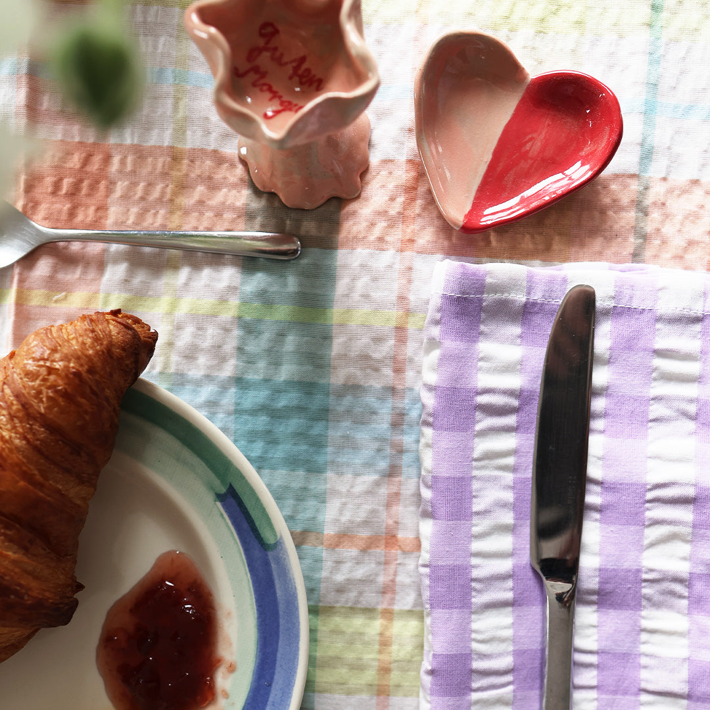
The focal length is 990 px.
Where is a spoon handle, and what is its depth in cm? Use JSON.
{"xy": [192, 240], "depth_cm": 33.4}
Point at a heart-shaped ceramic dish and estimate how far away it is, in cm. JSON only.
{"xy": [507, 131], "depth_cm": 33.3}
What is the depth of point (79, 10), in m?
0.340
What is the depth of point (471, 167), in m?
0.334
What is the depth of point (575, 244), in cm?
34.4
